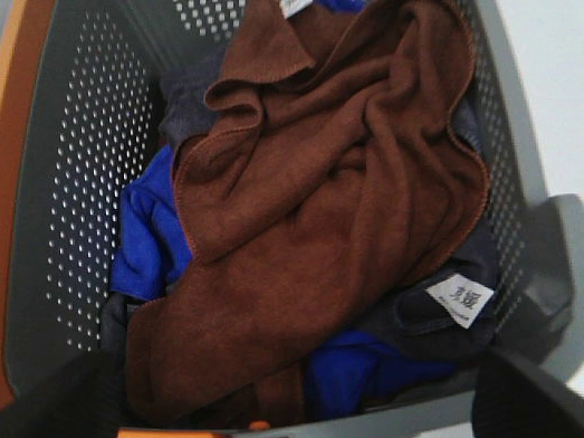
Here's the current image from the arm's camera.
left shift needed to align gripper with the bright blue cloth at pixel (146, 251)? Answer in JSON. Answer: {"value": true}
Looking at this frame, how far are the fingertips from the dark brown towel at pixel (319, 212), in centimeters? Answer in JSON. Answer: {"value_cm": 20.6}
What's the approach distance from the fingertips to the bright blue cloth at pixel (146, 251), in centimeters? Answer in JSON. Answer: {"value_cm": 24.2}
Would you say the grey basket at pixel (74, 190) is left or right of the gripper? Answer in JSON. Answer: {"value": "left"}
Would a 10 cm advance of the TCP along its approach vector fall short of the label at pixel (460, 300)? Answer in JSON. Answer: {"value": true}
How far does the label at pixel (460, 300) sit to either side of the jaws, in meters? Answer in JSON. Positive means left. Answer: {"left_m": -0.099}
